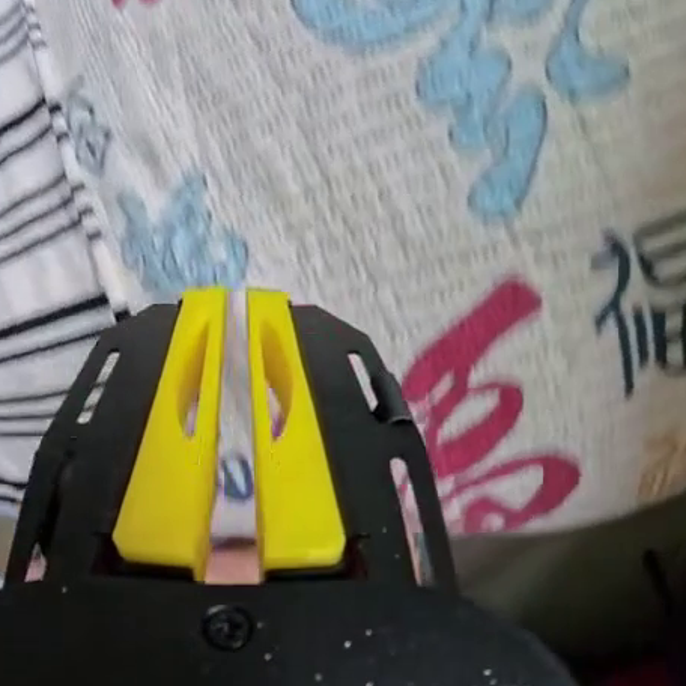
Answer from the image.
The spot at x=60, y=438 vs the spot at x=190, y=206, which is nearer the lens? Return JSON.
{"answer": "spot at x=60, y=438"}

The spot at x=211, y=185 vs the spot at x=119, y=494, which is nearer the lens? Return JSON.
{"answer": "spot at x=119, y=494"}

Find the depth of the spot at x=75, y=94. (in metres) Return JSON.
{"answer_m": 0.177}

